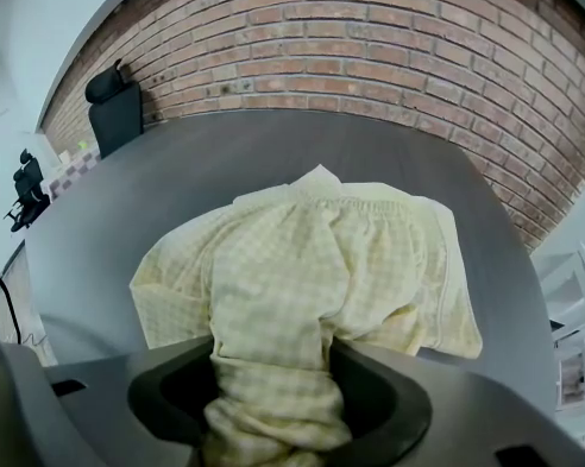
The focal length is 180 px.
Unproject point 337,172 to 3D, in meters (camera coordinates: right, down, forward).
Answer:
(0.067, -0.091, 0.263)

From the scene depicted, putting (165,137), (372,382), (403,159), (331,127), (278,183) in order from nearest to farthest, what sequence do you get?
(372,382), (278,183), (403,159), (331,127), (165,137)

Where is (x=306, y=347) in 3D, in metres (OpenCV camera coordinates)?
(0.007, 0.055, 0.077)

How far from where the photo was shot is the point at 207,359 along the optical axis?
0.069 meters

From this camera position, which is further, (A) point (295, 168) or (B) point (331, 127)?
(B) point (331, 127)

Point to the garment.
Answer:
[274, 420]

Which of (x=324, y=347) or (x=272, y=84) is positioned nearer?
(x=324, y=347)

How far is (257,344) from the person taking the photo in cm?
7.7

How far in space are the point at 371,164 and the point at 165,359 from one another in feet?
1.117

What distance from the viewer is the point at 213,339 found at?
8.0 centimetres

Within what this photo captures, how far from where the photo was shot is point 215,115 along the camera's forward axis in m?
0.578

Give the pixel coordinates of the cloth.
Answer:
[313, 265]

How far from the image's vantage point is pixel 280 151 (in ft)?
1.043

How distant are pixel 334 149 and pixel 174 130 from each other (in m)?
0.567

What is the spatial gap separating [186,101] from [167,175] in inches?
24.44

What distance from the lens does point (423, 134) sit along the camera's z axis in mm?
442

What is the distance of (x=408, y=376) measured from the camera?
0.051m

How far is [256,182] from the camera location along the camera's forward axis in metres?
0.249

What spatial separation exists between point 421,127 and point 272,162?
503mm
